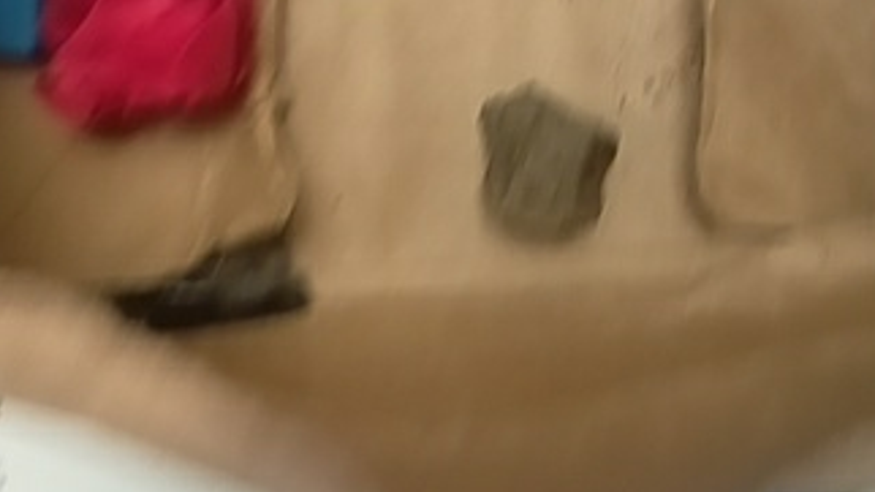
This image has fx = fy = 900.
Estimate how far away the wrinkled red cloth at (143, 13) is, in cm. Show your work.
Real size ~ 4.3 cm
Opposite edges: (44, 13), (254, 13)
Size in pixels = 254 - 44 = 210 px
Depth = focal length * real size / size in pixels = 900 * 4.3 / 210 = 18.4 cm
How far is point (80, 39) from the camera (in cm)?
17.6
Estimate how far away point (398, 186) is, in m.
0.220
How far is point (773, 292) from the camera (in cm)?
20.6
